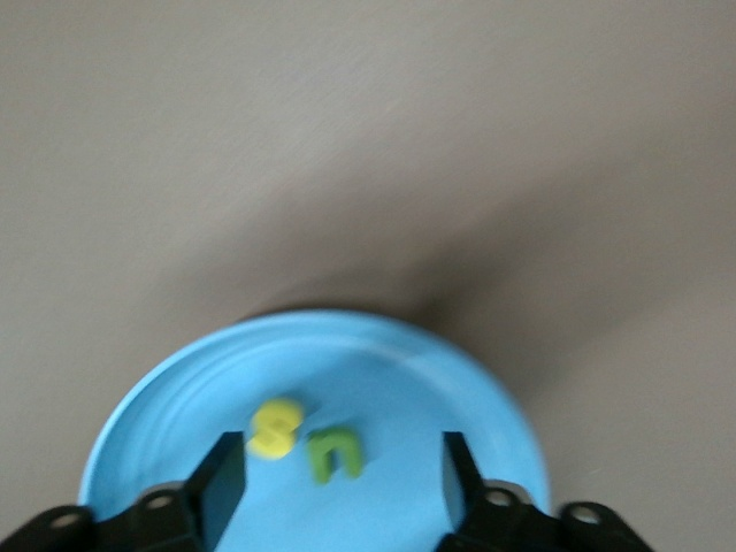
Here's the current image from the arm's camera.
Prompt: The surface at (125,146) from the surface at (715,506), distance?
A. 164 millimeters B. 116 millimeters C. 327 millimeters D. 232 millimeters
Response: C.

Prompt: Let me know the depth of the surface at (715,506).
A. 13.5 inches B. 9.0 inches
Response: B.

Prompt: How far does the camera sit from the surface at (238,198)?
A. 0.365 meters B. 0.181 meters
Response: B.

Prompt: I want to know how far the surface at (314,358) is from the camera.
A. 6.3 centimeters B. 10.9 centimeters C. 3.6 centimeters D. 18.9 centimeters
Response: D.

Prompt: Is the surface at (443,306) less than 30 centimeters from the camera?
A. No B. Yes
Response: B.

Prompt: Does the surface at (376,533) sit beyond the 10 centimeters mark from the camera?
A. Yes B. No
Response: A.

